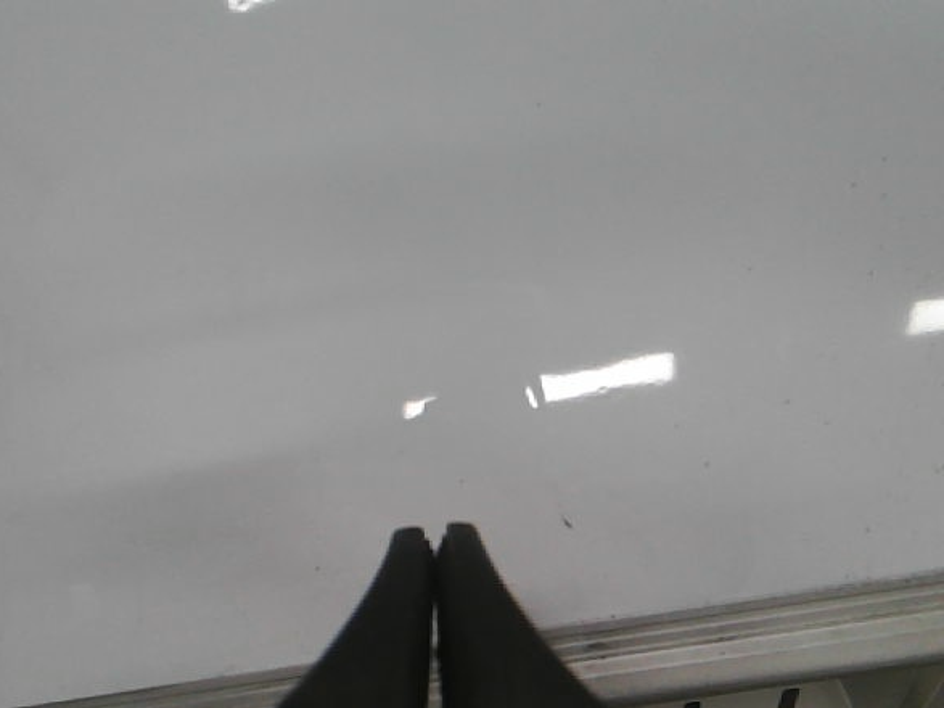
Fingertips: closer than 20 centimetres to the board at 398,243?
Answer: yes
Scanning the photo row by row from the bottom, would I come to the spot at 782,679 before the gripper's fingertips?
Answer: yes
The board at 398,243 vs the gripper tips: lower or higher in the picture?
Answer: higher
